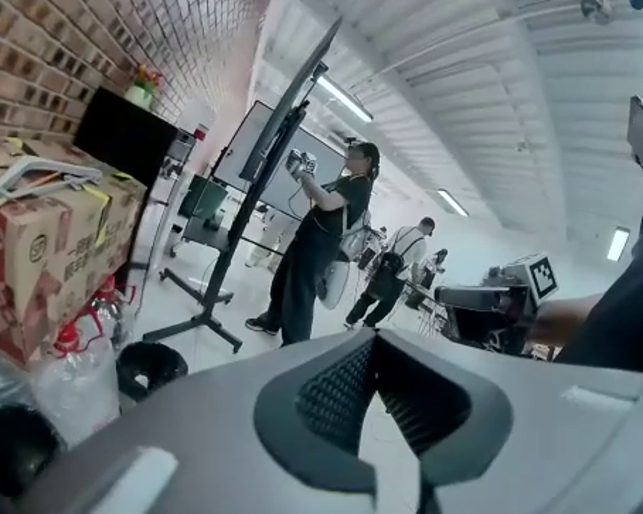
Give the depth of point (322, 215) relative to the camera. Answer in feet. 4.1
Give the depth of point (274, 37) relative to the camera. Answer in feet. 7.0
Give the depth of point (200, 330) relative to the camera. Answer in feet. 4.4
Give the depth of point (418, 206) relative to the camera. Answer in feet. 13.4
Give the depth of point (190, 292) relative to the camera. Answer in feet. 4.9
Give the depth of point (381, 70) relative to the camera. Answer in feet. 5.6
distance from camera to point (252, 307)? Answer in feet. 6.3
